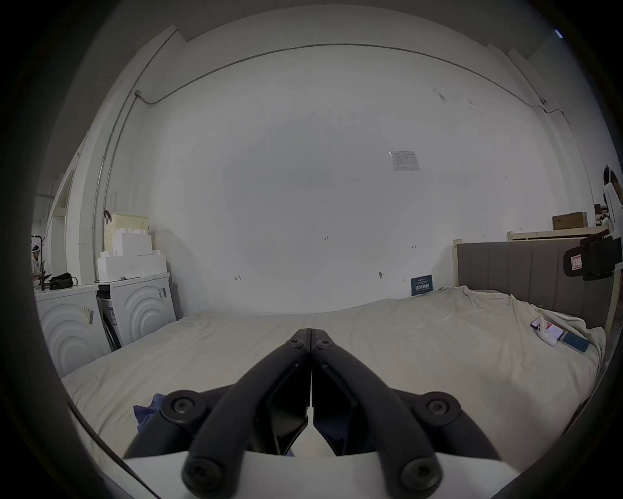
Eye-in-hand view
Q: What's the distance from my viewpoint to the spot at (241,206) in feet?
A: 4.1 feet.
Q: What's the distance from my viewpoint to the spot at (249,310) in feet?
A: 4.0 feet.
Q: What's the distance from my viewpoint to the spot at (201,212) in feet?
A: 4.1 feet.
Q: What's the distance from my viewpoint to the spot at (190,231) in feet?
A: 4.2 feet.
Q: What's the distance from my viewpoint to the spot at (304,163) in feet?
A: 4.0 feet.
Q: What's the distance from my viewpoint to the spot at (400,198) in feet?
A: 3.8 feet.
